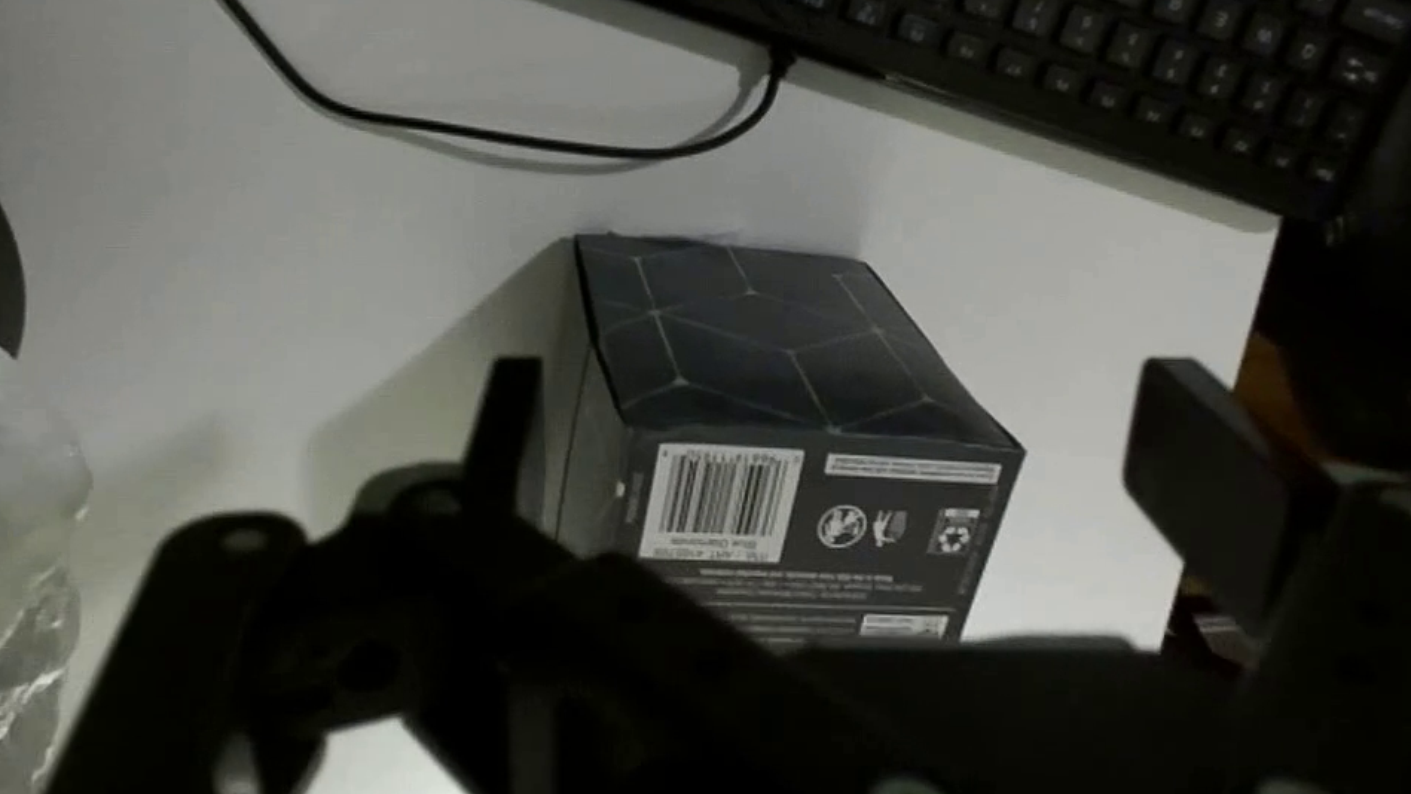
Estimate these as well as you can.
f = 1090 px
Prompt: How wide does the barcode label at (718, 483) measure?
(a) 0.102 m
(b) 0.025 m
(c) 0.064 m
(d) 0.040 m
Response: d

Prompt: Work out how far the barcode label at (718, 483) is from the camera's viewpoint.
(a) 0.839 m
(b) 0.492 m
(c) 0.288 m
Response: c

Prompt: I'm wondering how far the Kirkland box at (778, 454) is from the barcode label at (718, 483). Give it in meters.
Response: 0.018 m

